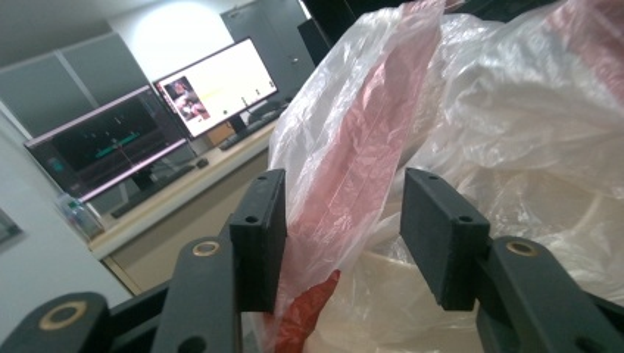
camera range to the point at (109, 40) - 1.813 meters
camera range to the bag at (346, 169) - 0.126 meters
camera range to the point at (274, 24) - 4.774 meters
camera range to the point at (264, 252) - 0.075 meters
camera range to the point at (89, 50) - 1.768 meters
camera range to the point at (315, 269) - 0.103 meters
